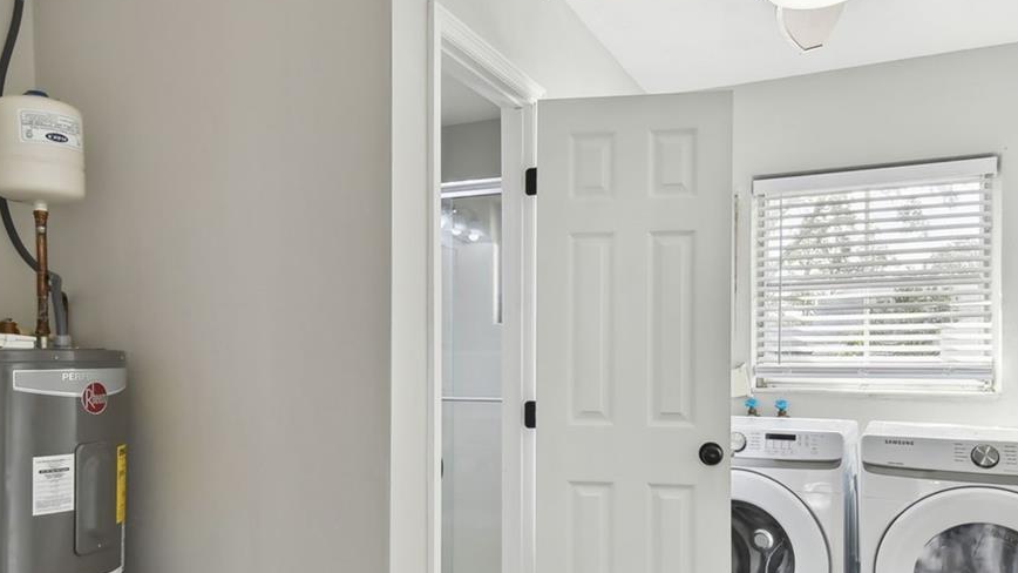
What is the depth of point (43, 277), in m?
2.105
